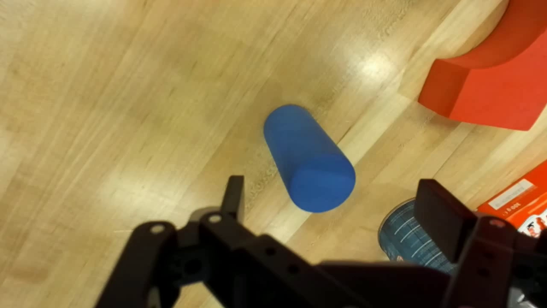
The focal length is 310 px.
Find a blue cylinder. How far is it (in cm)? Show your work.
Pixel: (307, 149)
Endpoints: (280, 175), (332, 140)
Apparent size = sqrt((332 - 280)^2 + (175 - 140)^2) = 63 px
Real size: about 3.5 cm
Distance = focal length * real size / apparent size = 310 * 3.5 / 63 = 17.2 cm
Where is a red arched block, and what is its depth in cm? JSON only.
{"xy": [495, 94], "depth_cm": 20.6}
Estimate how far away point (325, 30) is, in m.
0.20
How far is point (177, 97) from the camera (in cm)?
20.9
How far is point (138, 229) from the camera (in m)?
0.10
